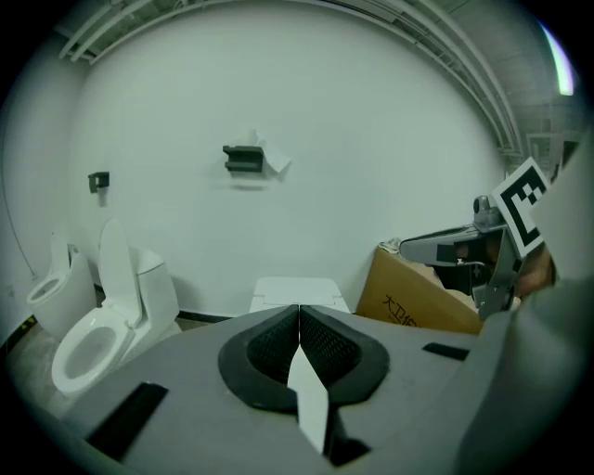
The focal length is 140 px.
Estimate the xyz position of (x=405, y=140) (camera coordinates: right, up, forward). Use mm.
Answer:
(686, 618, 664)

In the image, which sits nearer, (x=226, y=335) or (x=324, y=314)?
(x=226, y=335)

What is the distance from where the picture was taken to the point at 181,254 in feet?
2.209

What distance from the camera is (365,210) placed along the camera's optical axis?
2.472 feet

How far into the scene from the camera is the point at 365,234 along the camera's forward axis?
2.611 feet

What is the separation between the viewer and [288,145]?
606 mm

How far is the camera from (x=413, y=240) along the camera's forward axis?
14.1 cm

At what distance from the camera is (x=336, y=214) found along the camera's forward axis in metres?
0.737

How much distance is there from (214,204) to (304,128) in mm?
585

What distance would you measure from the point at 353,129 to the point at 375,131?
0.149 meters

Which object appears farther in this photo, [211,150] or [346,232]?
[346,232]

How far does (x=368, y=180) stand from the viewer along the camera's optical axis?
70.8cm

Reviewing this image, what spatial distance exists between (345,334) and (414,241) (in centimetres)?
14.6

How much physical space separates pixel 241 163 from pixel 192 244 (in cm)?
51.0

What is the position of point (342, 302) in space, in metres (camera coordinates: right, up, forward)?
(0.195, -0.287, 0.559)

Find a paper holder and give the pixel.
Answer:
[246, 160]

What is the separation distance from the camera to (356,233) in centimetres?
78.6

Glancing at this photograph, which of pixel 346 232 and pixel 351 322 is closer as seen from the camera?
pixel 351 322
